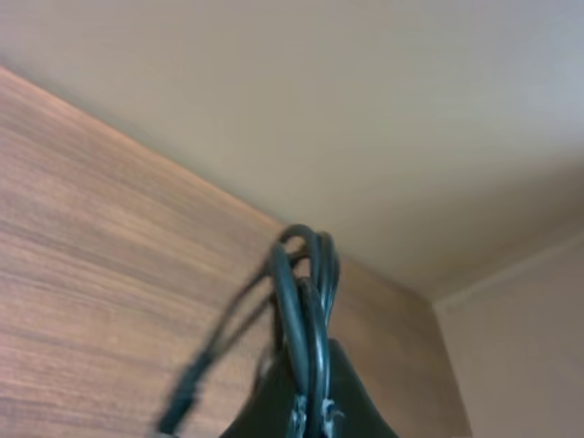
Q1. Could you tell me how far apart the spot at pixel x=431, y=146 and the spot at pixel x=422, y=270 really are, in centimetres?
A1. 37.6

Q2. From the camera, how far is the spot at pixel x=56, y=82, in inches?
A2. 22.2

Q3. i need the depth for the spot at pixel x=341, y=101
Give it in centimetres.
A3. 60.4

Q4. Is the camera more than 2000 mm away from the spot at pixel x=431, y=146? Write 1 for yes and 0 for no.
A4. 0

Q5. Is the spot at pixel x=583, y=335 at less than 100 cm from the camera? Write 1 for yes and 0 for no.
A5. 1

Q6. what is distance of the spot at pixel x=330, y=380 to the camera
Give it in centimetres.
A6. 7.1

